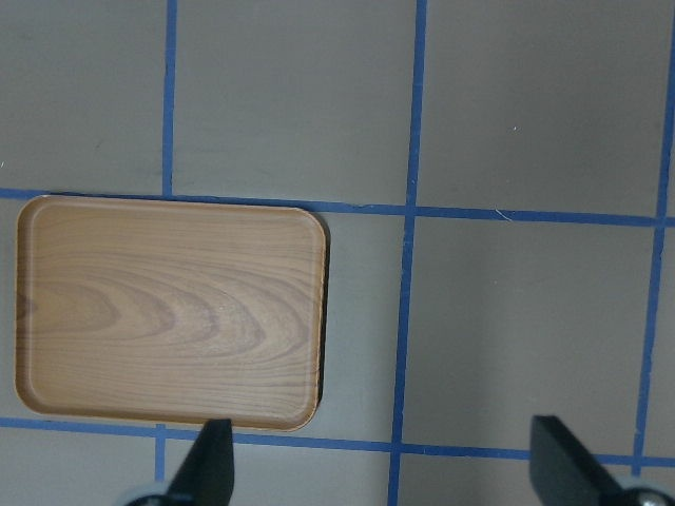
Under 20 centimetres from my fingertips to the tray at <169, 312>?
No.
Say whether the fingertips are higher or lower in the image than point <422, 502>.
Higher.
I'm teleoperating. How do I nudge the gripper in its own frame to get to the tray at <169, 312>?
Left by 19.0 centimetres, then down by 4.0 centimetres, then forward by 33.5 centimetres.
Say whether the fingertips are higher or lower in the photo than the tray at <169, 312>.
Lower.
